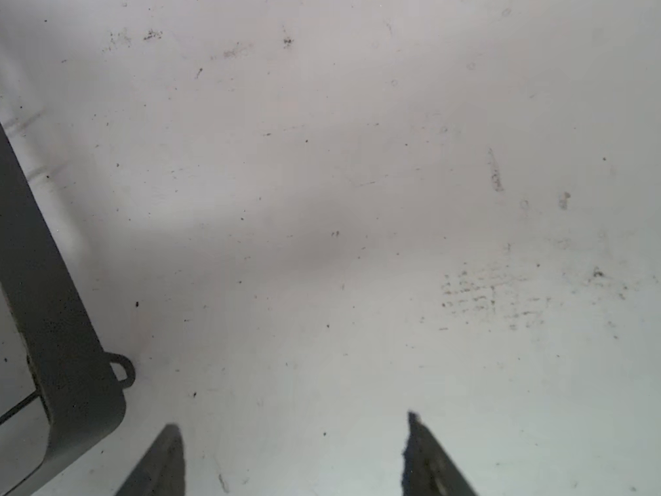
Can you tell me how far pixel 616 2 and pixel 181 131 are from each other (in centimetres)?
23.9

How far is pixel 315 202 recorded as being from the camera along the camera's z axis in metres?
0.23

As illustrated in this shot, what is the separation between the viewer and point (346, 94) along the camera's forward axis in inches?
9.24

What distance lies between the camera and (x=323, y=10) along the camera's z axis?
0.24 meters

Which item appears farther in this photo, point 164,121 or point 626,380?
point 164,121

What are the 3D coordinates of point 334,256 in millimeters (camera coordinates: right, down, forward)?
(1, 3, 226)

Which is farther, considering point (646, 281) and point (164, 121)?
point (164, 121)

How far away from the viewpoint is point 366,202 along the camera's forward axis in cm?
22.8

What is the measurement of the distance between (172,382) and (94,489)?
0.198 feet

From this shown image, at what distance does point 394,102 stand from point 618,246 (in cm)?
12.2

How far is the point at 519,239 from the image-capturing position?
0.724 ft

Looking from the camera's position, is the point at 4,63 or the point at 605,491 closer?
the point at 605,491

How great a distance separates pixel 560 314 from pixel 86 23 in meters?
0.30

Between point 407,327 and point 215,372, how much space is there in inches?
3.80

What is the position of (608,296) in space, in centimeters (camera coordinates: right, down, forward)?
(12.5, 1.9, 21.5)

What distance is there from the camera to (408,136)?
0.754ft

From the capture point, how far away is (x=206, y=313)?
0.746ft

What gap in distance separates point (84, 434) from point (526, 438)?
18.5 centimetres

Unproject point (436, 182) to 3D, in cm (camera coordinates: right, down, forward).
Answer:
(5.3, -3.2, 22.6)

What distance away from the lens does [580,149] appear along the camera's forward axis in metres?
0.22

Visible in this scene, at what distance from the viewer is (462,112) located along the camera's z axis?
229 mm
